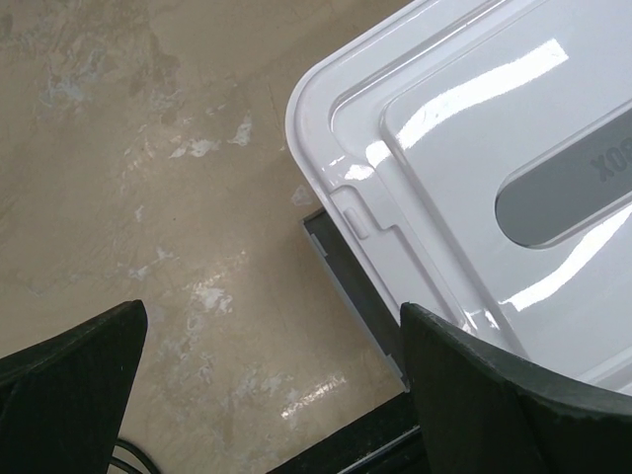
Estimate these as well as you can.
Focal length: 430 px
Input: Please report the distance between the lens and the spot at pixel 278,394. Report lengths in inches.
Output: 13.8
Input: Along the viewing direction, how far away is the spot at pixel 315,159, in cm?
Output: 19.7
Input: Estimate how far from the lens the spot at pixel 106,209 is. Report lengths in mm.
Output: 341
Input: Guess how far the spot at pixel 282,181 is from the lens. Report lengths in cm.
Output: 34.6
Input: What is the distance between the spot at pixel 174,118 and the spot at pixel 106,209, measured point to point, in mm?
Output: 94
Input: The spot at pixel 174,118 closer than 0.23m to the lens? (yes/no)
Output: No.
